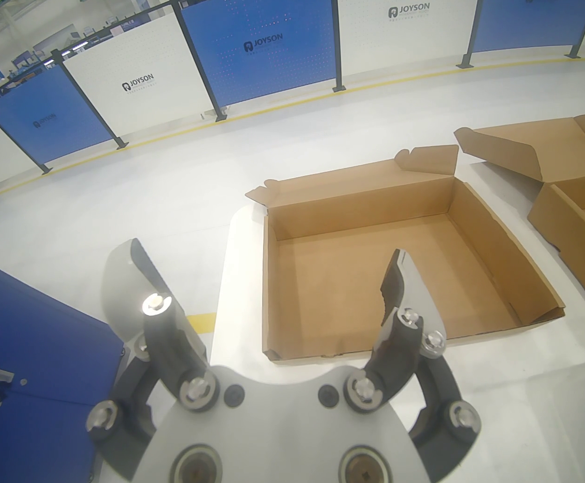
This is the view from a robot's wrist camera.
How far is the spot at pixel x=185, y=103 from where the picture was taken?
About 269.6 centimetres
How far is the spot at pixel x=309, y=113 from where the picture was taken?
About 241.5 centimetres
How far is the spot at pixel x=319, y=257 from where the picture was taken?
About 38.4 centimetres
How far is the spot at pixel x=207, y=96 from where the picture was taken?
About 265.6 centimetres
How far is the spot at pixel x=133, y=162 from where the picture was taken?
About 258.3 centimetres
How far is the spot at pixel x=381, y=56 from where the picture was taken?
About 242.0 centimetres
